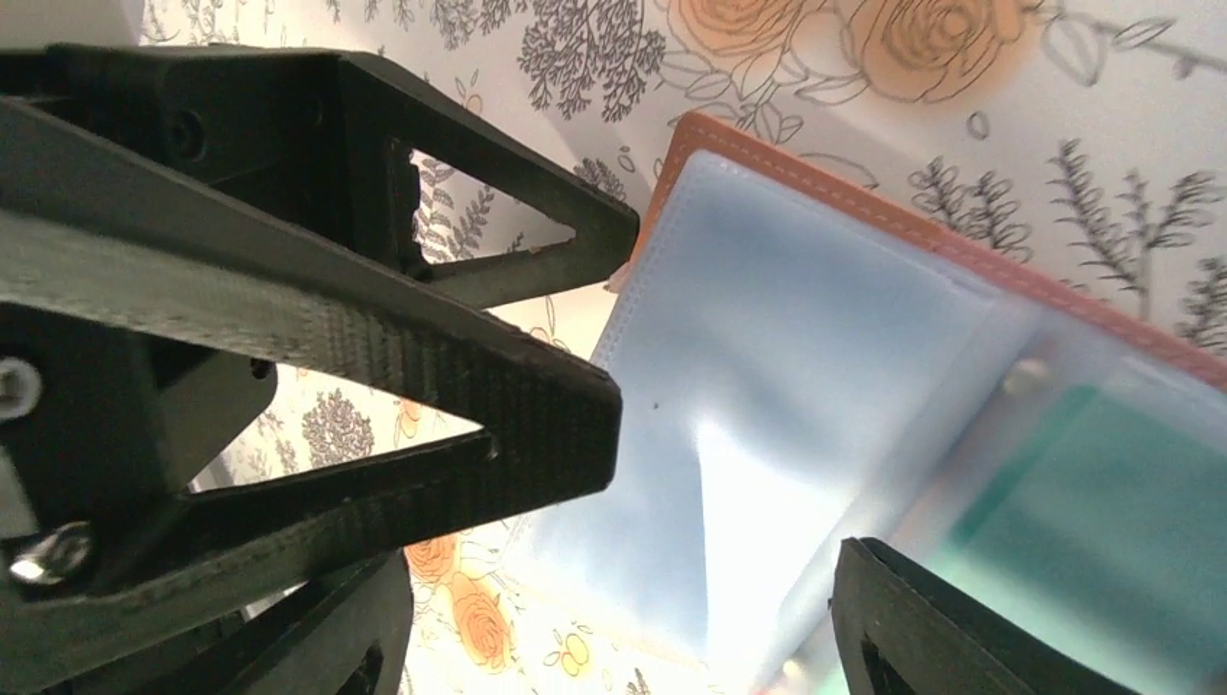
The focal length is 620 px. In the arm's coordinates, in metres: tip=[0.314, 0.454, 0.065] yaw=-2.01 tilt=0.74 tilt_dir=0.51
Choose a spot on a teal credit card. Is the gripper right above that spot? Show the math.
Teal credit card: pixel (1084, 549)
Spot straight below the gripper: (730, 521)
Offset right in the image ≈ 0.056 m
Offset up in the image ≈ 0.002 m
Image right, in the arm's axes = (cos(yaw), sin(yaw)) = (cos(-2.01), sin(-2.01)) = (-0.425, -0.905)
Image up, in the arm's axes = (-sin(yaw), cos(yaw)) = (0.905, -0.425)
Move = offset right · image right + offset up · image up = 0.056 · (-0.425, -0.905) + 0.002 · (0.905, -0.425) = (-0.022, -0.052) m
New position = tip + move = (0.314, 0.454) + (-0.022, -0.052) = (0.292, 0.402) m
Length of the move = √((-0.022)² + (-0.052)²) = 0.056 m
Lined up (within 0.02 m)? 0.056 ≥ 0.02, so no
